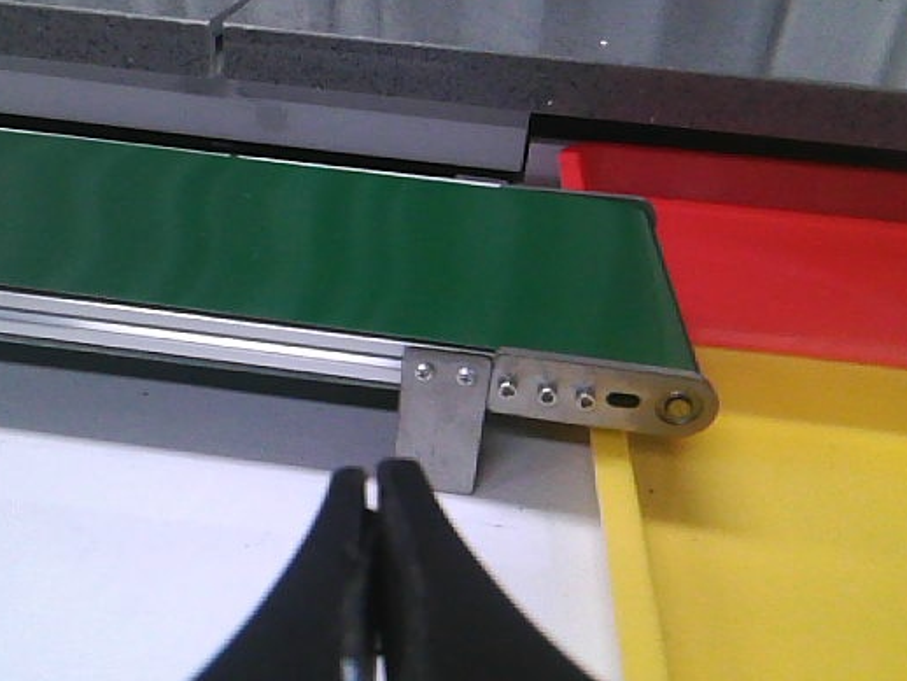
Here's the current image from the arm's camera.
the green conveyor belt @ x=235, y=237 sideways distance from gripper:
Left by 6.0cm
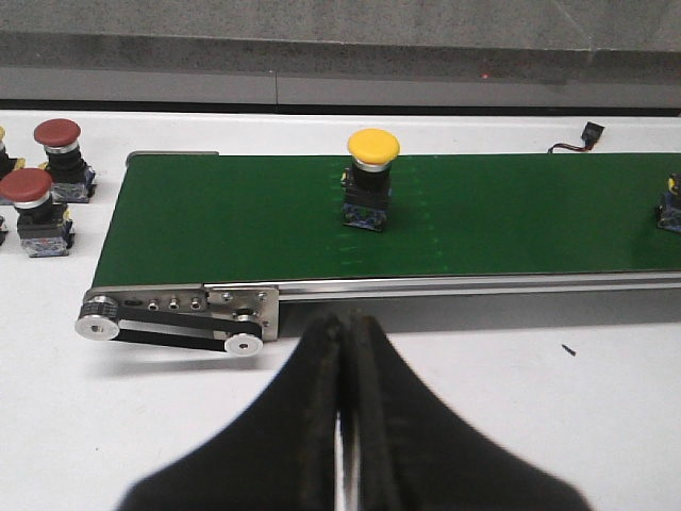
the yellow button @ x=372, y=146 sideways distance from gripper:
Right by 2.8cm
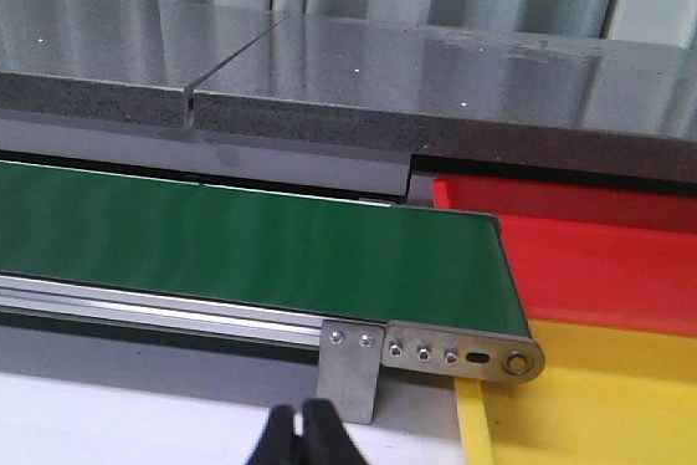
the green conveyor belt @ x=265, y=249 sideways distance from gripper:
Left by 2.0cm
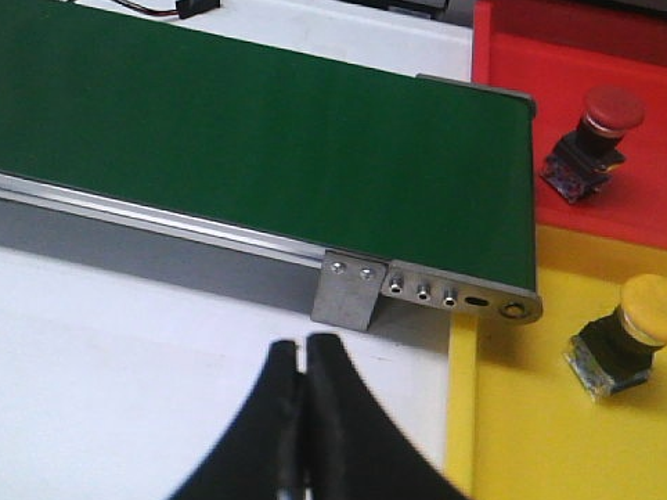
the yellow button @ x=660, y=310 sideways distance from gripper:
Right by 17.7cm
